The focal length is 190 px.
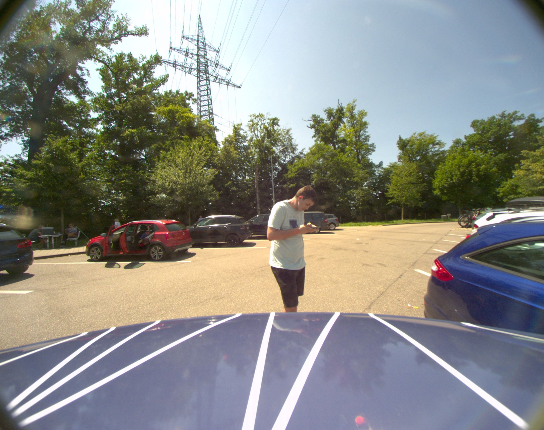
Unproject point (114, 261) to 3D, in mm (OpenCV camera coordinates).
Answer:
(-6355, 1788, 7676)

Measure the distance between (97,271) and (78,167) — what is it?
10.3m

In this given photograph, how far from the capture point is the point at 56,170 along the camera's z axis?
11.8 meters

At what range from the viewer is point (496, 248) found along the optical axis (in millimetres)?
1567

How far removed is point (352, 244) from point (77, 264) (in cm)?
1189

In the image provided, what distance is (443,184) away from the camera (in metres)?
25.3

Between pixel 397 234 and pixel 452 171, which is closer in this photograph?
pixel 397 234

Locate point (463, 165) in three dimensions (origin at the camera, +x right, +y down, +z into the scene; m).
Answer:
(24.13, -6.56, 24.17)

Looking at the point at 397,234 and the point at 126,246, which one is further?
the point at 397,234

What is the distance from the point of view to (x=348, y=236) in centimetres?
1315

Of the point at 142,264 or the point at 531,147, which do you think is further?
the point at 531,147

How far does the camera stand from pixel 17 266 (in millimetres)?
5222

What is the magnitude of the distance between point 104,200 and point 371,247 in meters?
24.5

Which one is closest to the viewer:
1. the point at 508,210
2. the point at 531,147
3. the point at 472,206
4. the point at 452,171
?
the point at 508,210

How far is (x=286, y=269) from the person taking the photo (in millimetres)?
1951

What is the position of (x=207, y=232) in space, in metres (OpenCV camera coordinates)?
(-3.32, 0.77, 9.61)

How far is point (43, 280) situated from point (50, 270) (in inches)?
58.9

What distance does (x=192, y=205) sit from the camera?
15.8 meters

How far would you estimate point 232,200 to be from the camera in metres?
25.9

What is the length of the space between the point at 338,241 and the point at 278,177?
799 inches

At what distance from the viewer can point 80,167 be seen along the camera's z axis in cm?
1224

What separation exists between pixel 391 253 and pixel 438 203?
143 feet

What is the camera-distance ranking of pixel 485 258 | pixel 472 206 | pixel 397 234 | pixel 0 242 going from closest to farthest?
pixel 485 258
pixel 0 242
pixel 397 234
pixel 472 206
